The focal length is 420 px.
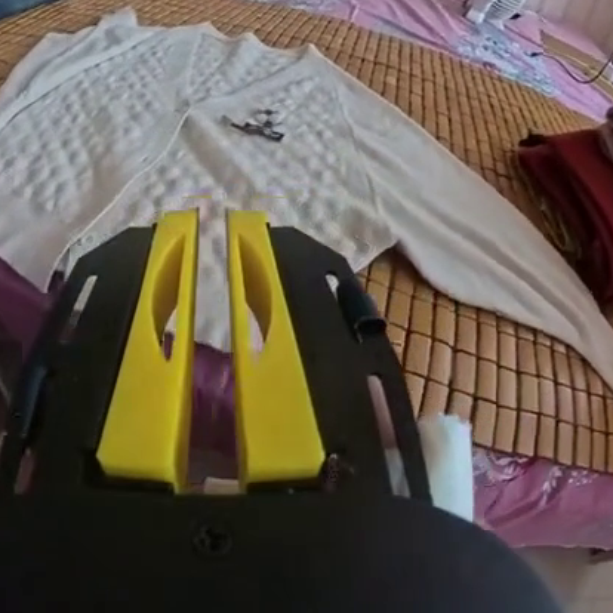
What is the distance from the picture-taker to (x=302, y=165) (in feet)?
1.465

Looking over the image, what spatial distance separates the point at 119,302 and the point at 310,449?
4.8 centimetres

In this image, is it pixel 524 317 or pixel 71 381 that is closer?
pixel 71 381

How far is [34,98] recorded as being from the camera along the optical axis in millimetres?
393

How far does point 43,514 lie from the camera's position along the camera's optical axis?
0.155ft

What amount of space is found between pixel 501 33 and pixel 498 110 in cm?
60.7

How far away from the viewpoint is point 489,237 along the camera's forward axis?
0.438 meters

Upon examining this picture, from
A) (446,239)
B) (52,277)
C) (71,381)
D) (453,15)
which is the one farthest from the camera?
(453,15)

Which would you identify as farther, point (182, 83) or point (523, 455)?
point (182, 83)

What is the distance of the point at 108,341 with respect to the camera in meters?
0.075

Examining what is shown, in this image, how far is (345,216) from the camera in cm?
40.9

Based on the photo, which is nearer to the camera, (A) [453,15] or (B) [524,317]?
(B) [524,317]

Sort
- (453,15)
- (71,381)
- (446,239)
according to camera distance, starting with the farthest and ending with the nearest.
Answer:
(453,15) → (446,239) → (71,381)

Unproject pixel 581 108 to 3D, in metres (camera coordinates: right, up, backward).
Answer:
(0.678, 0.413, -0.814)

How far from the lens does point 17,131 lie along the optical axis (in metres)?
0.363

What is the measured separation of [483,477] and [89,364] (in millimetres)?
341

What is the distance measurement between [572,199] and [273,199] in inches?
14.79

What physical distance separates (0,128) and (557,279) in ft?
2.167

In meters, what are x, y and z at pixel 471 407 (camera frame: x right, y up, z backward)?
(0.138, -0.087, -0.340)

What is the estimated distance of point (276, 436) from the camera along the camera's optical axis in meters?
0.069

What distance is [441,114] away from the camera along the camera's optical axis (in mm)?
605

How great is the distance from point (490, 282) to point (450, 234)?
6.6cm

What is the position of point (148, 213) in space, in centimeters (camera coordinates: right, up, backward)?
(-14.3, 8.2, -35.3)
